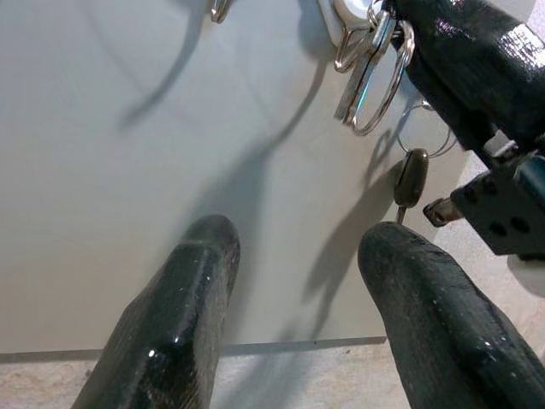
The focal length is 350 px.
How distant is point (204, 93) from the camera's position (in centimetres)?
15.7

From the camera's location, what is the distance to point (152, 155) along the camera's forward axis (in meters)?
0.157

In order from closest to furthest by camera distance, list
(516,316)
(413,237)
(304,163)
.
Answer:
(413,237), (304,163), (516,316)

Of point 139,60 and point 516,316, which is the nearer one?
point 139,60

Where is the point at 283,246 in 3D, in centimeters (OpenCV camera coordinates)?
(0.7, 2.5, 20.2)

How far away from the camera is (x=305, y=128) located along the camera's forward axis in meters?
0.184

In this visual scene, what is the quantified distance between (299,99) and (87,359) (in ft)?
0.578

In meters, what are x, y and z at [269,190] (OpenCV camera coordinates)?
(-0.001, -0.007, 0.187)

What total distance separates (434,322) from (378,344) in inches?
9.50

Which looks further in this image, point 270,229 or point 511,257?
point 270,229

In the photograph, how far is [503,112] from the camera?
0.376 ft

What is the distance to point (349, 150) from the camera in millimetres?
200

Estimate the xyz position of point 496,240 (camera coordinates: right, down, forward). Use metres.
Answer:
(0.082, 0.013, 0.124)

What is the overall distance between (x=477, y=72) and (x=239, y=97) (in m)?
0.099

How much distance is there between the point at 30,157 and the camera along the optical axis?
13.8 cm

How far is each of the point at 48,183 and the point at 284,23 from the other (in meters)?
0.127

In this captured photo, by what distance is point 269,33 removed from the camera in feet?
0.526

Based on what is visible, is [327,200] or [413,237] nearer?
[413,237]

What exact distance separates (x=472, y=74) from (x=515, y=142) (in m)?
0.027

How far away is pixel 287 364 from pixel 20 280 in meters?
0.171

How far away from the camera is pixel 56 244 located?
152 millimetres

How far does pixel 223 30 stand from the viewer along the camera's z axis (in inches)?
5.98

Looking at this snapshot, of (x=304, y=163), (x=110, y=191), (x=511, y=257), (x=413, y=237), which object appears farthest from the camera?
(x=304, y=163)
